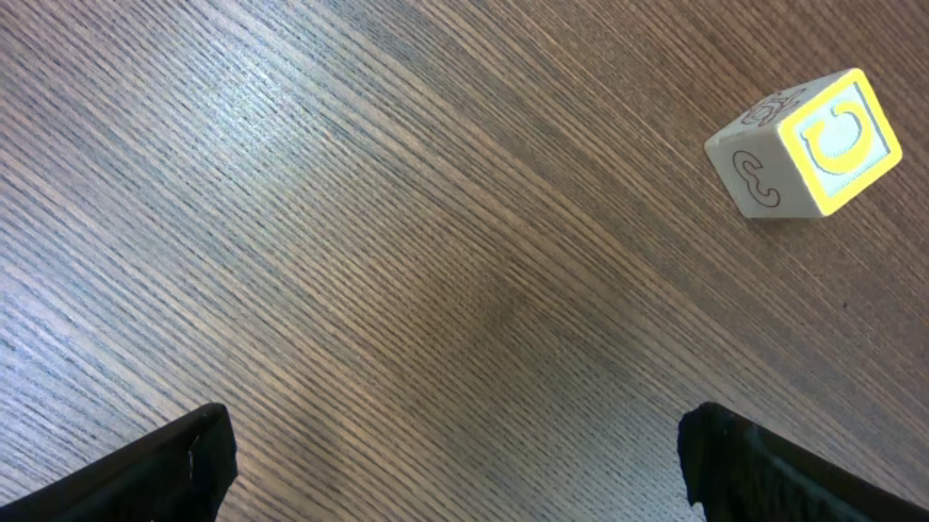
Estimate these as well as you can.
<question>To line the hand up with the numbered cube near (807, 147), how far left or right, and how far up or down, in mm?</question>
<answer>right: 93 / up: 44</answer>
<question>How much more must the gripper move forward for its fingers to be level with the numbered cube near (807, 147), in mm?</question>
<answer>57</answer>
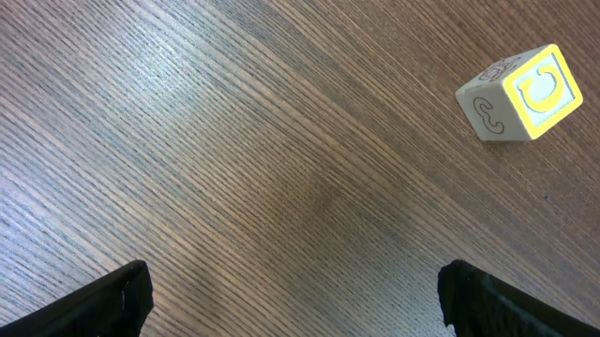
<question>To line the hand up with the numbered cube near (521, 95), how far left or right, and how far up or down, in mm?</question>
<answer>right: 93 / up: 44</answer>
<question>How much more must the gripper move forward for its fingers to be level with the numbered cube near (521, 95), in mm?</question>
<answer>57</answer>
